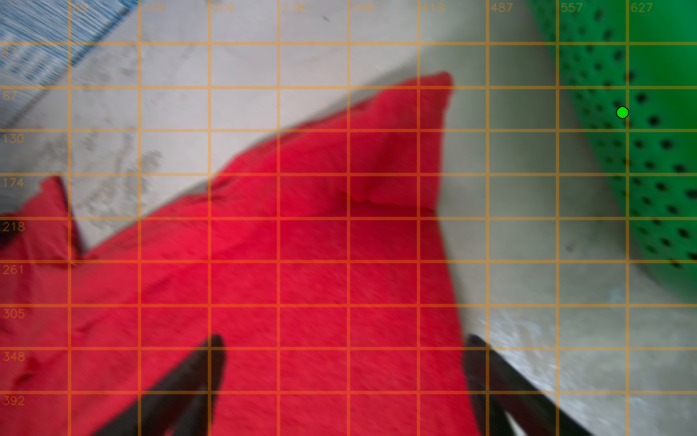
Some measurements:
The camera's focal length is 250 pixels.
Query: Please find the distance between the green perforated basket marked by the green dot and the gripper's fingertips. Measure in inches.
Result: ~5.0 inches.
